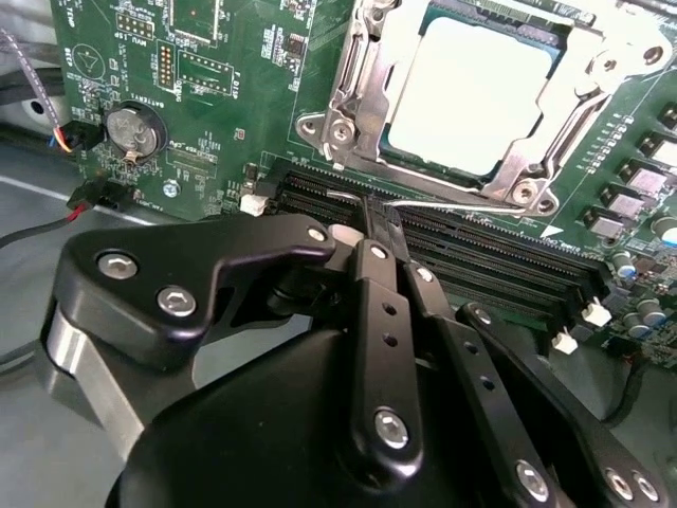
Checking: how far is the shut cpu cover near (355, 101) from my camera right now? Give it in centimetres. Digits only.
14.1
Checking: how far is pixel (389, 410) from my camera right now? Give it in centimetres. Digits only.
6.7
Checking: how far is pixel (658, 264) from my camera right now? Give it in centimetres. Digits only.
16.7
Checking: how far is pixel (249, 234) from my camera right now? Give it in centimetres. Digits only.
10.0
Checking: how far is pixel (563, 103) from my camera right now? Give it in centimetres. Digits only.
12.9
